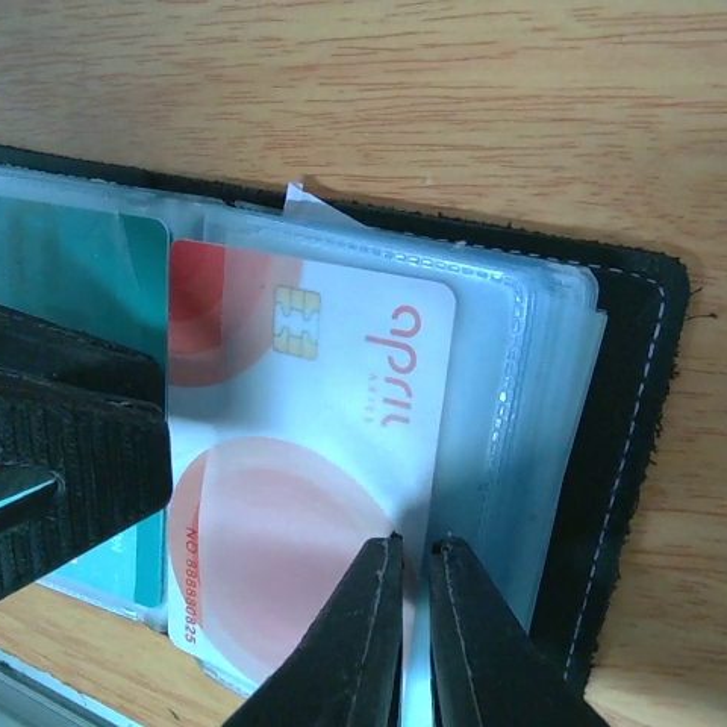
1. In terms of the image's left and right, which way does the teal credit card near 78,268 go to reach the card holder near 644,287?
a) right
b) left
a)
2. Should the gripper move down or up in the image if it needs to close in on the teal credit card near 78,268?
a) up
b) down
a)
